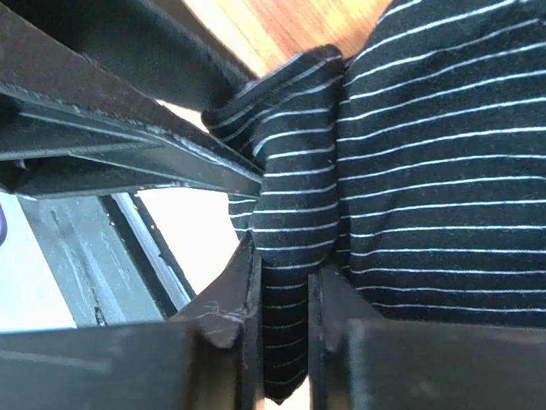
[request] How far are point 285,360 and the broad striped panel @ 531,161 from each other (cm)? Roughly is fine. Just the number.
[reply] 8
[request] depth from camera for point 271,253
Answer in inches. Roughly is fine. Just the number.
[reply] 5
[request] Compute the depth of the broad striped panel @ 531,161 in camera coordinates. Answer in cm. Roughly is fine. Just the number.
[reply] 10
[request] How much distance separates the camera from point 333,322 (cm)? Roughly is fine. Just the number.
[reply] 8
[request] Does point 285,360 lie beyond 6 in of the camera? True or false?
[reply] false
